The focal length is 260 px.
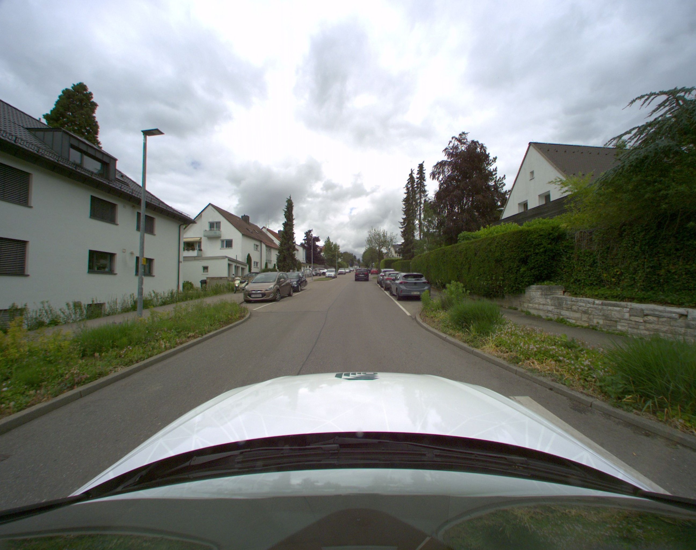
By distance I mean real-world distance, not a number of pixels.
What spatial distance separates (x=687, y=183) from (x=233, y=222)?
41.9 m

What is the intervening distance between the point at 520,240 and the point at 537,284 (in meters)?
1.57

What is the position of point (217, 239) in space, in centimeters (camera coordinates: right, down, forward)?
(-1976, -491, 3789)

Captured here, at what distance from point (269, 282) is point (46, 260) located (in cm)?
923

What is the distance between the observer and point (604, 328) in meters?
6.27

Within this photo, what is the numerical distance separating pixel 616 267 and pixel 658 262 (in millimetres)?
732

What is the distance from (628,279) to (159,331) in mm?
11302

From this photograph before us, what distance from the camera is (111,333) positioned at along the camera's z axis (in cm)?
518

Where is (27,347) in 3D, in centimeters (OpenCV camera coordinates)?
(-517, 115, 413)

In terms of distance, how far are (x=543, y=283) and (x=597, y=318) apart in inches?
73.0

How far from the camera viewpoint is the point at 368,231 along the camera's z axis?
133 feet

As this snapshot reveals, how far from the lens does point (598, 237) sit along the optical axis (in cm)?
722

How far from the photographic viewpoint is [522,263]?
897 centimetres

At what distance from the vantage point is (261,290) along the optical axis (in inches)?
524

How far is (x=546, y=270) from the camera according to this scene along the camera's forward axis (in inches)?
328

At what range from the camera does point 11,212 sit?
10.0 m

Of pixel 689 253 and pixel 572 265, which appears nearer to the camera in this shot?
pixel 689 253

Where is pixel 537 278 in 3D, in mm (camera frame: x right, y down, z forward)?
(6247, 168, 8799)

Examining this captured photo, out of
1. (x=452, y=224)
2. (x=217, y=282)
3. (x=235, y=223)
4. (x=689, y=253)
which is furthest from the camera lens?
(x=235, y=223)

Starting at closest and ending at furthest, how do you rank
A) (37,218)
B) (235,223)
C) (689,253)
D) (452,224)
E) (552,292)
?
1. (689,253)
2. (552,292)
3. (37,218)
4. (452,224)
5. (235,223)

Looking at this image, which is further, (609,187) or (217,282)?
(217,282)

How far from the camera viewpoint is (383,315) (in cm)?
905

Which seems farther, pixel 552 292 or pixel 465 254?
pixel 465 254
